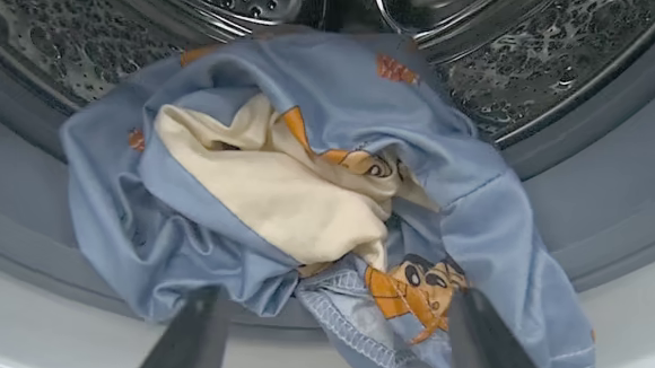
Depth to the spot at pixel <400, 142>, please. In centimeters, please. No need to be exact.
19 centimetres
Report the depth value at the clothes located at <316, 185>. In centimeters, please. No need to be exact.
19 centimetres
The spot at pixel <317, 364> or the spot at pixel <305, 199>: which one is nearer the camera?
the spot at pixel <305, 199>
